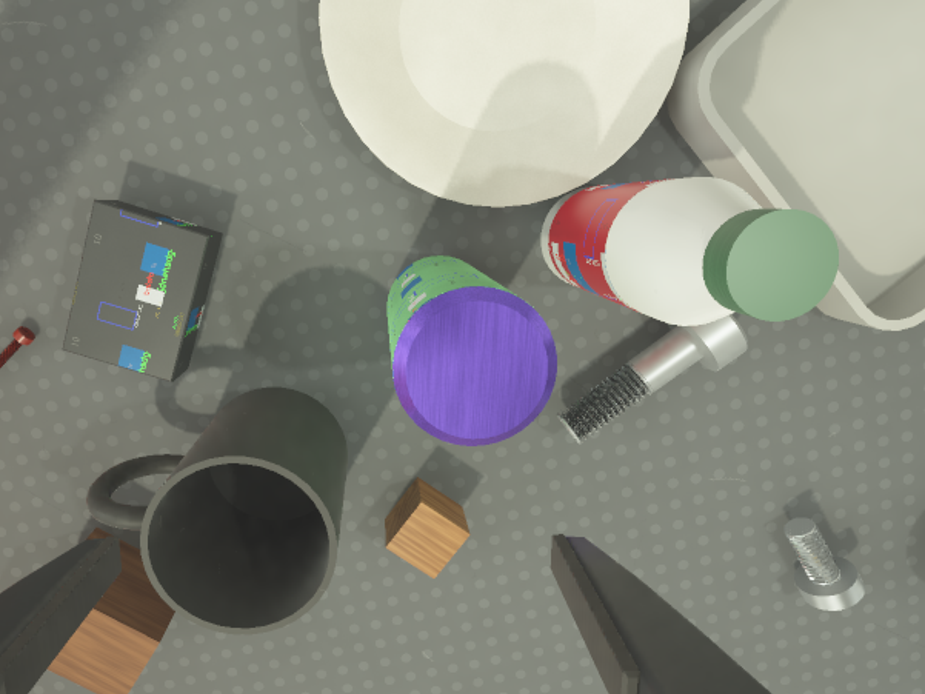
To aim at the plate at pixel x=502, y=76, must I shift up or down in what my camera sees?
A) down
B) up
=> B
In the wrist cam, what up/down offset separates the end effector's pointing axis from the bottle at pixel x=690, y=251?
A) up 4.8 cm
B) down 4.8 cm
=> A
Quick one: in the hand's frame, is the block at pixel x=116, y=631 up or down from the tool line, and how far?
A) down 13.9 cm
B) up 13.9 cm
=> A
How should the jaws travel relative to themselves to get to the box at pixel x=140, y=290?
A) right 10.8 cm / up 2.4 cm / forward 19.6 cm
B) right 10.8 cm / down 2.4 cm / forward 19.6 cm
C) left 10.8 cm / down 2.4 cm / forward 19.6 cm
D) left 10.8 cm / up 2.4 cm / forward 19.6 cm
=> D
